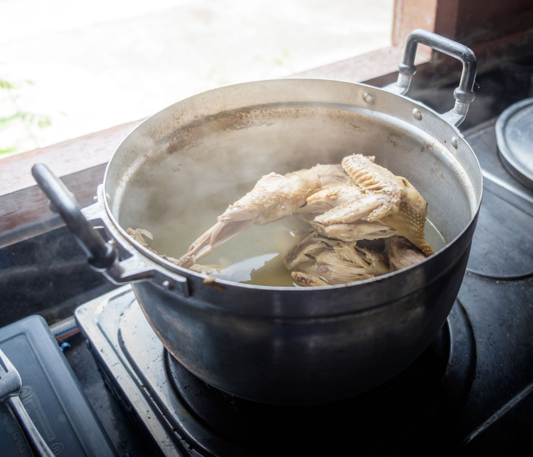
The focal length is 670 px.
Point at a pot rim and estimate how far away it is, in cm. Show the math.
Pixel: (292, 288)
Opposite edges: (108, 216), (481, 176)
Apparent span = √((481 − 108)² + (216 − 176)²) = 375 px
True span ≈ 29.8 cm
Distance from the camera = focal length × true span / apparent span = 670 × 29.8 / 375 = 53.2 cm
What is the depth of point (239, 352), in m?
0.543
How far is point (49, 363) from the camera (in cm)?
72.3
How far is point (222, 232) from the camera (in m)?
0.686
